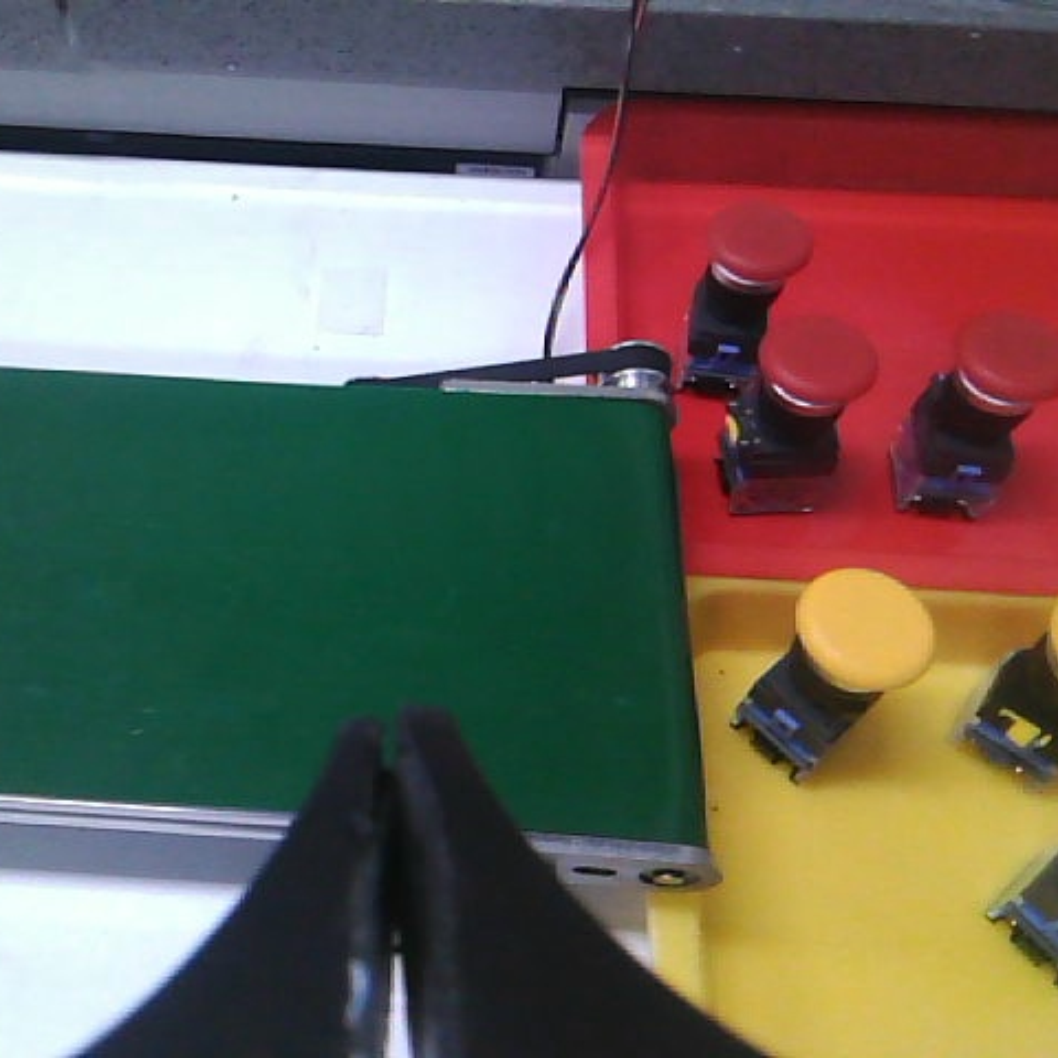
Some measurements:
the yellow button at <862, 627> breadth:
4 centimetres.
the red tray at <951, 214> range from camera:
51 centimetres.
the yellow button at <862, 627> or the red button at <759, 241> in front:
The yellow button.
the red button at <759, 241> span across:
4 centimetres.
